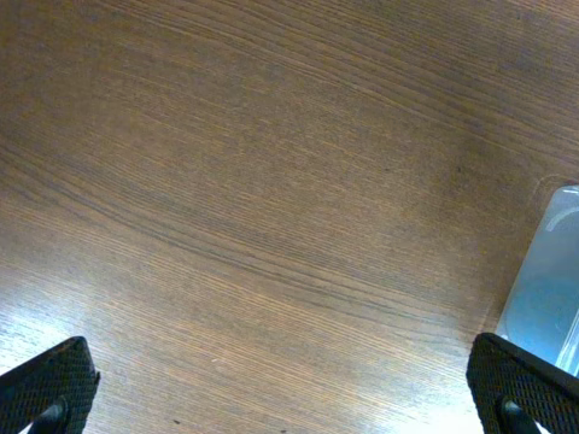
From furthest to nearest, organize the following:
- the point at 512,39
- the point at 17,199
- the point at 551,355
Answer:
the point at 17,199, the point at 512,39, the point at 551,355

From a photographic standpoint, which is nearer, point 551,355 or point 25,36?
point 551,355

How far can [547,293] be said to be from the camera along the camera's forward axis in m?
0.26

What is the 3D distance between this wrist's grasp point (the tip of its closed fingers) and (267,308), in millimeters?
230

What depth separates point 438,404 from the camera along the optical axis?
0.32 metres

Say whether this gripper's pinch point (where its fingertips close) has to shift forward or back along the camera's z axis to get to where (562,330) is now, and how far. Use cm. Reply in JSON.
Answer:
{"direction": "forward", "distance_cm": 12.2}

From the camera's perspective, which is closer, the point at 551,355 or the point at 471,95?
the point at 551,355

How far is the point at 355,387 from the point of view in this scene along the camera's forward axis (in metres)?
0.32

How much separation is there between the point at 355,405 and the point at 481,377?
262 millimetres

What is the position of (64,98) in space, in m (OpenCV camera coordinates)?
(-0.183, -0.097, 0.314)

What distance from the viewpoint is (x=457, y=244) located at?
1.025 ft

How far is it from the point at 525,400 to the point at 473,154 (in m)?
0.27

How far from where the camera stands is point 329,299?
31.9 cm

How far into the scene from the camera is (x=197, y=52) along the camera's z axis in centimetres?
30.9

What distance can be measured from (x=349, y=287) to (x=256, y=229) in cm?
8.8

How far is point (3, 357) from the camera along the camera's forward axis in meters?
0.33

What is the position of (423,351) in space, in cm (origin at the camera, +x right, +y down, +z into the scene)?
(11.0, 11.0, 31.9)

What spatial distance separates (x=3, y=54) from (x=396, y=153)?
0.33m

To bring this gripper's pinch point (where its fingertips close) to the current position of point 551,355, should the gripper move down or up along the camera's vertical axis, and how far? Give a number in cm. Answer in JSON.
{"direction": "down", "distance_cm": 4.3}

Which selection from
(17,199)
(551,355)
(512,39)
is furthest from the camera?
(17,199)

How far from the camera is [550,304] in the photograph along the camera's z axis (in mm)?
245

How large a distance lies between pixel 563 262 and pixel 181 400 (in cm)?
30.7

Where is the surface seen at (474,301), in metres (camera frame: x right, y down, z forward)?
(0.149, 0.068, 0.315)

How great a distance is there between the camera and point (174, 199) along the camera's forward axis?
317 mm

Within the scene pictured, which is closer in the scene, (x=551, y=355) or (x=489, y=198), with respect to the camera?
(x=551, y=355)

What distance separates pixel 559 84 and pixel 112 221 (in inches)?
14.55

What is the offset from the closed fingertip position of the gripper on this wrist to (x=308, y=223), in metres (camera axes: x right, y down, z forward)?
(0.017, -0.029, 0.220)
